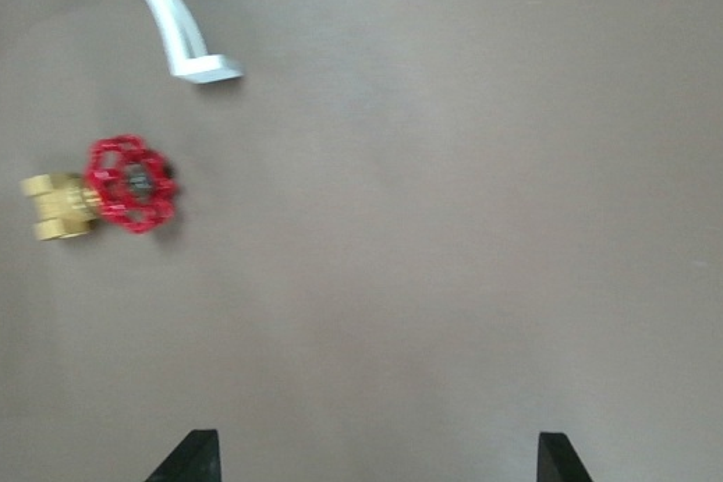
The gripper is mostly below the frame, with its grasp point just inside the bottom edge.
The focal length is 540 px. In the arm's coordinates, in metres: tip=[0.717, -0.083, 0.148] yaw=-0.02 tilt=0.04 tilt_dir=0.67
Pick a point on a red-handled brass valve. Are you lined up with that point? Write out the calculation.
Red-handled brass valve: at (124, 187)
Spot straight below the gripper: (388, 347)
Error right in the image ~ -0.130 m
Error up in the image ~ 0.091 m
Image right, in the arm's axes = (cos(yaw), sin(yaw)) = (cos(-0.02), sin(-0.02)) = (1.000, -0.020)
Image up, in the arm's axes = (-sin(yaw), cos(yaw)) = (0.020, 1.000)
Move = error right * image right + error up * image up = -0.130 * (1.000, -0.020) + 0.091 * (0.020, 1.000) = (-0.128, 0.094) m
Target = tip + move = (0.717, -0.083) + (-0.128, 0.094) = (0.589, 0.011) m
Distance to move = sqrt((-0.128)**2 + 0.094**2) = 0.159 m
Lined up (within 0.02 m)? 0.159 >= 0.02, so no
